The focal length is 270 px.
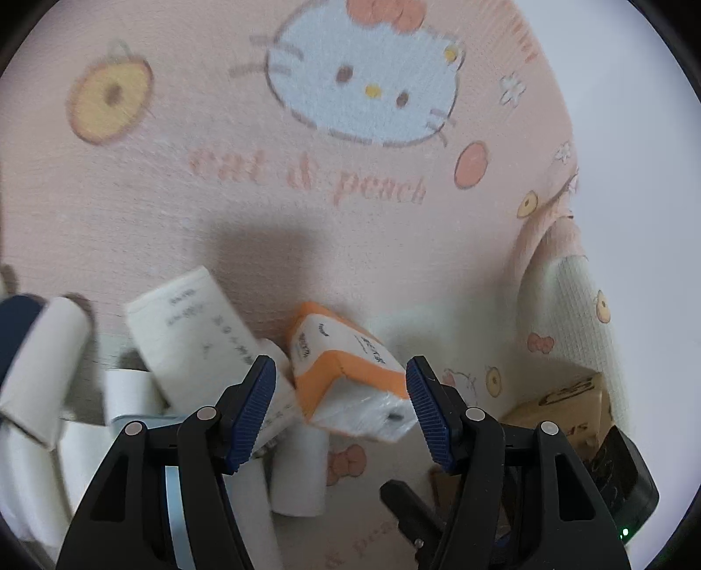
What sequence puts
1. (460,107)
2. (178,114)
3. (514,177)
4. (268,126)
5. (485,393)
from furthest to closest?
(485,393)
(514,177)
(460,107)
(268,126)
(178,114)

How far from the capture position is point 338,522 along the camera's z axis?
0.598 feet

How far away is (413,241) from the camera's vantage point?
29.5 cm

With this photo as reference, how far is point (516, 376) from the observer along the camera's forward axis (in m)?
0.433

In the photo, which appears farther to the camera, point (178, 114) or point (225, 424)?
point (178, 114)

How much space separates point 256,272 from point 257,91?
143mm

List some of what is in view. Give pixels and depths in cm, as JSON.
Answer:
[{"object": "orange-and-white plastic-wrapped tissue pack", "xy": [350, 376], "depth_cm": 14.2}, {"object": "pink cartoon-print blanket", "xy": [394, 245], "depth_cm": 28.2}]

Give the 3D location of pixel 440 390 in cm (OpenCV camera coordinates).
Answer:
(3.4, 3.5, 8.8)

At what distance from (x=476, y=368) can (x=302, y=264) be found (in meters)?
0.334

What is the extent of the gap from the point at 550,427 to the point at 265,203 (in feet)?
0.702

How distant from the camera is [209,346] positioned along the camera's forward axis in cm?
16.2

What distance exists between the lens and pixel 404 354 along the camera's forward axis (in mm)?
321

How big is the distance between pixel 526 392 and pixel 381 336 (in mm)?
363

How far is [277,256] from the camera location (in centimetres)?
22.0

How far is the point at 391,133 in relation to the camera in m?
0.203

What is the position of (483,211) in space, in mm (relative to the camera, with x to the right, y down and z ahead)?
(197, -116, 333)

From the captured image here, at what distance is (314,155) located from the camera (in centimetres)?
18.7

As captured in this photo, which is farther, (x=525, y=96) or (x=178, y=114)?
(x=525, y=96)
